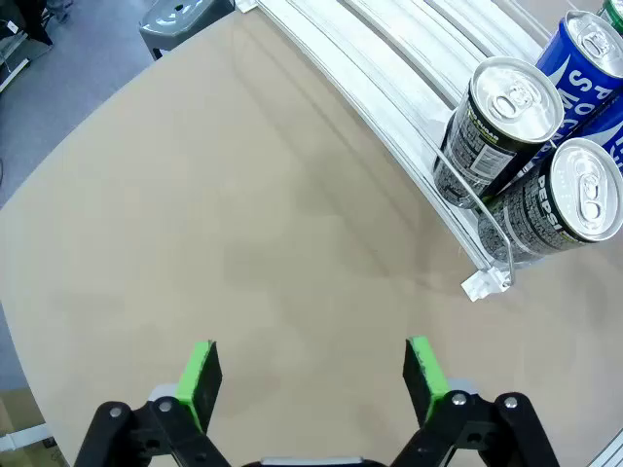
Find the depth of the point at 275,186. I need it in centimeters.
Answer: Roughly 28.1 centimetres
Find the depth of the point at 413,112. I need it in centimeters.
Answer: Roughly 27.3 centimetres
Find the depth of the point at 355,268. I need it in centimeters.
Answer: Roughly 26.3 centimetres
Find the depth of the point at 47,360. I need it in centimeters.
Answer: Roughly 27.9 centimetres
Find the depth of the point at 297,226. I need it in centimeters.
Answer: Roughly 27.3 centimetres
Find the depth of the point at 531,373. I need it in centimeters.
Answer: Roughly 23.0 centimetres
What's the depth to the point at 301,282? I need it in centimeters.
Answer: Roughly 26.5 centimetres
